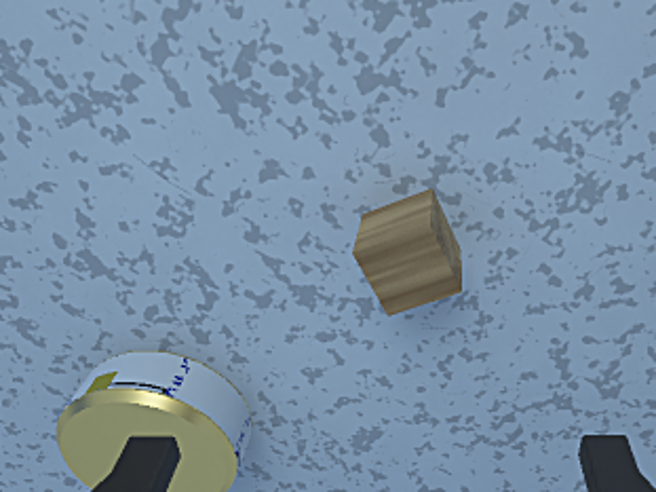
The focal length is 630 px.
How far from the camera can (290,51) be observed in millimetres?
236

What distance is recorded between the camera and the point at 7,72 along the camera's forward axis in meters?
0.26

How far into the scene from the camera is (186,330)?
31.2 centimetres

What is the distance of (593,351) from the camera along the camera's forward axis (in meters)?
0.28

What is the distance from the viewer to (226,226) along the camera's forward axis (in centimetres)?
27.9

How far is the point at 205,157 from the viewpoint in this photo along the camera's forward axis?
0.866 ft

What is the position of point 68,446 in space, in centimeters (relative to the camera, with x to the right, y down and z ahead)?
(-11.8, 9.5, 31.4)

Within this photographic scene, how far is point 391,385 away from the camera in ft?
1.02

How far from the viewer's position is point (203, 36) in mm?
240
